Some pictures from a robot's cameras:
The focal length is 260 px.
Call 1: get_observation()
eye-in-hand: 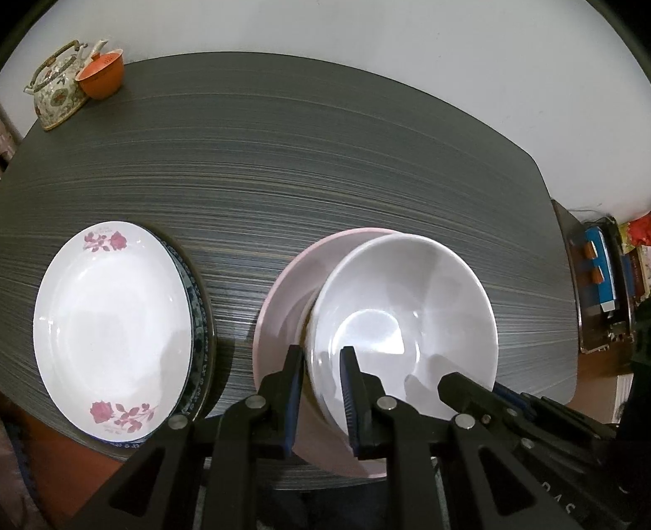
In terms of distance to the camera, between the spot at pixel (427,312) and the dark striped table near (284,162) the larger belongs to the dark striped table near (284,162).
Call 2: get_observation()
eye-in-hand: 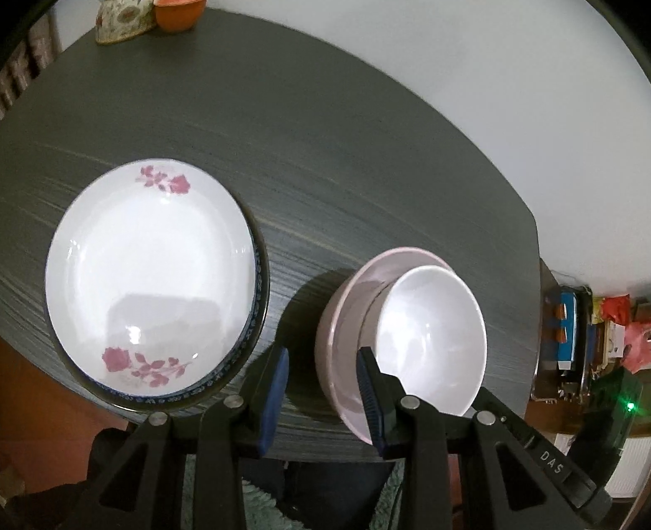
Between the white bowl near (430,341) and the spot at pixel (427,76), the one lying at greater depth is the spot at pixel (427,76).
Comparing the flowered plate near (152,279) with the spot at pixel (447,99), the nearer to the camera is the flowered plate near (152,279).
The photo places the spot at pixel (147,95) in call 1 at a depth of 0.251 meters.
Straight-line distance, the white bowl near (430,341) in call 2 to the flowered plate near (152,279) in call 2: 0.225 meters.
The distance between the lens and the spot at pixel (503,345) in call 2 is 0.355 meters.
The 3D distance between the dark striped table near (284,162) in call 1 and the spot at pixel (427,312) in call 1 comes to 0.204 meters.
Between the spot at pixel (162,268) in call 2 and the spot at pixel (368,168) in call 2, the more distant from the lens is the spot at pixel (368,168) in call 2.
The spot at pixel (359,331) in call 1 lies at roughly 0.160 meters from the camera.
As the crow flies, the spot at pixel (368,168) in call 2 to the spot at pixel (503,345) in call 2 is 0.367 meters.
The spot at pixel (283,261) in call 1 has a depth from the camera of 0.226 meters.
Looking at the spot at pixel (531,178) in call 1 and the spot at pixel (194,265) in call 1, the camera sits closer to the spot at pixel (194,265) in call 1.
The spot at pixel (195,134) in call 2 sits 0.208 meters from the camera.
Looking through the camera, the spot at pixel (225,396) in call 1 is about 0.182 meters away.
